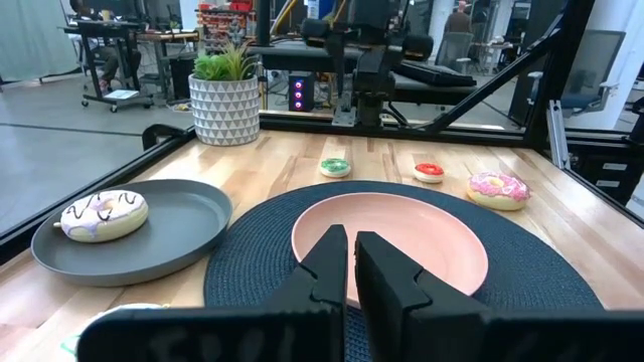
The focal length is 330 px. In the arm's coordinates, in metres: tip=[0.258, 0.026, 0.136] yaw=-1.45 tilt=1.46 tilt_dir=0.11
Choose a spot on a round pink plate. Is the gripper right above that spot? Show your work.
Round pink plate: at (430, 235)
Where the gripper would land: below the picture
Offset right in the picture ~ 0.120 m
Offset up in the picture ~ 0.225 m
Picture right, in the arm's axes = (cos(yaw), sin(yaw)) = (cos(-1.45), sin(-1.45)) = (0.121, -0.993)
Picture up, in the arm's axes = (-sin(yaw), cos(yaw)) = (0.993, 0.121)
Move = offset right * picture right + offset up * picture up = 0.120 * (0.121, -0.993) + 0.225 * (0.993, 0.121) = (0.238, -0.092) m
Goal = tip + move = (0.258, 0.026) + (0.238, -0.092) = (0.496, -0.066) m
Length of the move = sqrt(0.238**2 + (-0.092)**2) = 0.255 m
Lined up (within 0.02 m)? 0.255 >= 0.02, so no
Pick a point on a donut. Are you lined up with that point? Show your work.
Donut: at (497, 190)
Where the gripper would land: below the picture
Offset right in the picture ~ 0.251 m
Offset up in the picture ~ 0.334 m
Picture right, in the arm's axes = (cos(yaw), sin(yaw)) = (cos(-1.45), sin(-1.45)) = (0.121, -0.993)
Picture up, in the arm's axes = (-sin(yaw), cos(yaw)) = (0.993, 0.121)
Move = offset right * picture right + offset up * picture up = 0.251 * (0.121, -0.993) + 0.334 * (0.993, 0.121) = (0.362, -0.209) m
Goal = tip + move = (0.258, 0.026) + (0.362, -0.209) = (0.620, -0.183) m
Length of the move = sqrt(0.362**2 + (-0.209)**2) = 0.418 m
Lined up (within 0.02 m)? 0.418 >= 0.02, so no
